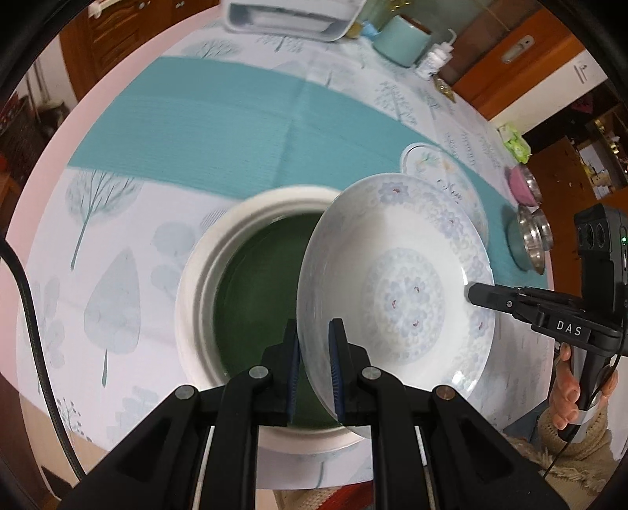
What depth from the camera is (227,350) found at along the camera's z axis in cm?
16.2

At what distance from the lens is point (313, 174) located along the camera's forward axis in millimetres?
233

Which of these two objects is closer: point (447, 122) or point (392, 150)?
point (392, 150)

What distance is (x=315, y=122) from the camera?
0.254m

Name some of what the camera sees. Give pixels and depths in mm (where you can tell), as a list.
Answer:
- leaf wreath (436, 167): 318 mm
- teal canister (404, 40)
- clear plastic box (290, 17)
- small white bottle (433, 59)
- pink bowl (524, 184)

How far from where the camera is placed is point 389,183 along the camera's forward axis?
5.91 inches

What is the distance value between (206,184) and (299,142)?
11.1 cm

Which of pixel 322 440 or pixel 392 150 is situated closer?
pixel 322 440

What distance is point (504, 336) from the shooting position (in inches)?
11.67

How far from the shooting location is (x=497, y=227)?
355 mm

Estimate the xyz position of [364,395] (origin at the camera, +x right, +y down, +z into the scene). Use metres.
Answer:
(0.017, 0.043, 0.071)

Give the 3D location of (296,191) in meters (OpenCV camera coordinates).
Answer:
(-0.013, -0.064, 0.199)

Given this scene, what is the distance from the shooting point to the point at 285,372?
0.082 meters

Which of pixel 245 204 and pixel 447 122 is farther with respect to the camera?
pixel 447 122

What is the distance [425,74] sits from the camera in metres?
0.419

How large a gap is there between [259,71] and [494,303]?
0.387m

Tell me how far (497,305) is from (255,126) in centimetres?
28.8

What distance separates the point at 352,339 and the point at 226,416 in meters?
0.101
